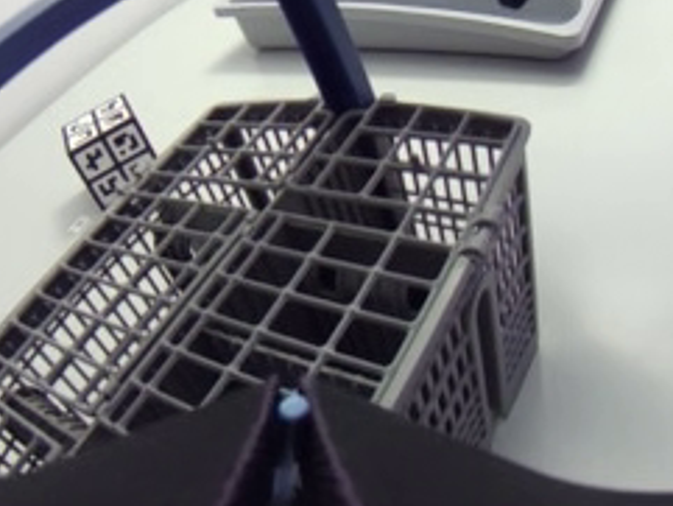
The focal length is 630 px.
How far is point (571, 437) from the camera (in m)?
0.23
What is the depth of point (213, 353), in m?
0.18
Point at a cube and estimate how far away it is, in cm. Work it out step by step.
Location: (104, 135)
Edges: (78, 169), (145, 133)
Span in pixels = sqrt((145 - 78)^2 + (169 - 133)^2) = 76 px
True span: about 5.8 cm
Distance from the camera = focal length * true span / span in pixels = 630 * 5.8 / 76 = 48.1 cm
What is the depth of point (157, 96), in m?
0.62
